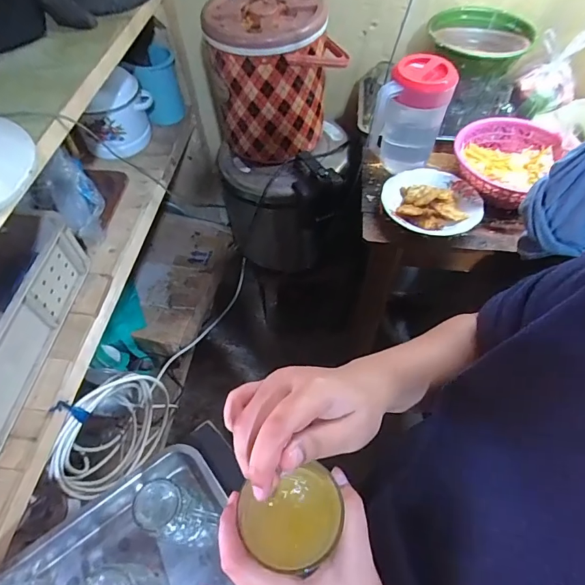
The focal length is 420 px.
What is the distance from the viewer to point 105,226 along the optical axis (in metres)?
0.937

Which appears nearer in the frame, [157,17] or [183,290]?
[157,17]

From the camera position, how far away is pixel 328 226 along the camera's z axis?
109.0 centimetres

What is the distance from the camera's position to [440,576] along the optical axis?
28.9 centimetres

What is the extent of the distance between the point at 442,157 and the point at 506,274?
19.43 inches

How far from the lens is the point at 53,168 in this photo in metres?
0.934

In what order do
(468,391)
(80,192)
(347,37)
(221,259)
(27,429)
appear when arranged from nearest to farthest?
(468,391)
(27,429)
(80,192)
(347,37)
(221,259)

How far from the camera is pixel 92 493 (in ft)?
2.848

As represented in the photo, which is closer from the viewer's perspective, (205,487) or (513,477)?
(513,477)

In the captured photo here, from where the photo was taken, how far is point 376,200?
0.959 metres

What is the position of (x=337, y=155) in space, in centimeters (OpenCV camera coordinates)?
(12.0, -36.3, 111.0)

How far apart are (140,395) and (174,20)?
92.2 centimetres

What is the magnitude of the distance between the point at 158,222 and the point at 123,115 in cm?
52.1

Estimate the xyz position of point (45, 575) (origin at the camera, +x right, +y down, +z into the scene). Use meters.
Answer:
(-0.340, 0.388, 0.578)

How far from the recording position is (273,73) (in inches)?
34.84

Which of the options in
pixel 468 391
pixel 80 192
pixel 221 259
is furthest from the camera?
pixel 221 259

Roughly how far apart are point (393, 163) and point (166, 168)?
581 mm

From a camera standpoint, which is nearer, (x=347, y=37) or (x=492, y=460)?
(x=492, y=460)

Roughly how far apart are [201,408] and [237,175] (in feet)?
2.528

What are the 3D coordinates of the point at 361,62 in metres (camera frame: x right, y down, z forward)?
(0.210, -0.704, 1.287)

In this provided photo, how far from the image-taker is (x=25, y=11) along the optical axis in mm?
771

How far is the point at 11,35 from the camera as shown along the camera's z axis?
2.545 ft

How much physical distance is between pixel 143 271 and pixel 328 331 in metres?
0.689
